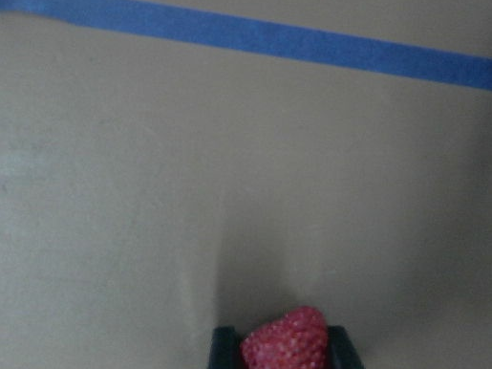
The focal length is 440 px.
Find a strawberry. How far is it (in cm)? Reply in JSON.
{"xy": [285, 352], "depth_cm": 13.8}
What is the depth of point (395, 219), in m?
0.15
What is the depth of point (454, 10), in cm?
14.2
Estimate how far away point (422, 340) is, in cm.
16.0
